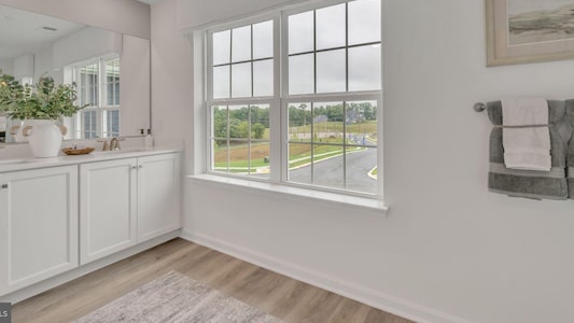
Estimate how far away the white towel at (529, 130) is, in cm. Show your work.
Edge pixels: (524, 97), (527, 170)
Physical size ~ 35.4 cm
Size in the image = sqrt((527 - 524)**2 + (170 - 97)**2) = 73 px
Focal length ~ 280 px
Depth = focal length * physical size / size in the image = 280 * 35.4 / 73 = 135.8 cm
